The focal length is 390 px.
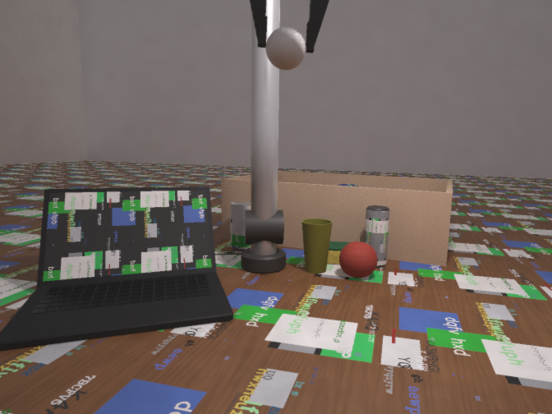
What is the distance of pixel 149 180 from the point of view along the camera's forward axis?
2.72 meters

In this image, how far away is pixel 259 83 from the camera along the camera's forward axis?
0.77 m

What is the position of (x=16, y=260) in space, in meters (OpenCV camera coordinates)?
(-0.573, 0.119, 0.910)

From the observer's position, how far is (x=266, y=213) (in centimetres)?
82.0

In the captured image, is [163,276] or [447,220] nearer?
[163,276]

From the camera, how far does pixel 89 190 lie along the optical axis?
31.63 inches

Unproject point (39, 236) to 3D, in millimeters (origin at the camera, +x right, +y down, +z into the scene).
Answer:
(-651, 83, 1127)

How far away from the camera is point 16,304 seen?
674 mm

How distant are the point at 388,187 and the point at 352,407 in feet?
3.16

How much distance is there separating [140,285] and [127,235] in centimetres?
11.7

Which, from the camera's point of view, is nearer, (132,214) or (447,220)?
(132,214)

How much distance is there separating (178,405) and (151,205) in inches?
18.98

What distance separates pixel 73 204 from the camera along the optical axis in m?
0.79

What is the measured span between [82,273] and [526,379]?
0.72 m

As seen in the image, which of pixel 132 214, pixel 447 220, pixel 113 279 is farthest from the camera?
pixel 447 220

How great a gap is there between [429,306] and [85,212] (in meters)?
0.66

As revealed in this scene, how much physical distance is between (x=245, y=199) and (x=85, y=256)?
1.416 ft

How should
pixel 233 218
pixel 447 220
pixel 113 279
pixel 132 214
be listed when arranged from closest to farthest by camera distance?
1. pixel 113 279
2. pixel 132 214
3. pixel 447 220
4. pixel 233 218

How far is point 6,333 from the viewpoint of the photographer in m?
0.55

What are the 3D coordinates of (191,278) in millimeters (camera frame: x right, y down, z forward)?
(-159, 137, 755)

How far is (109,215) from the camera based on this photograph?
31.23 inches

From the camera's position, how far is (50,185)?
2349mm
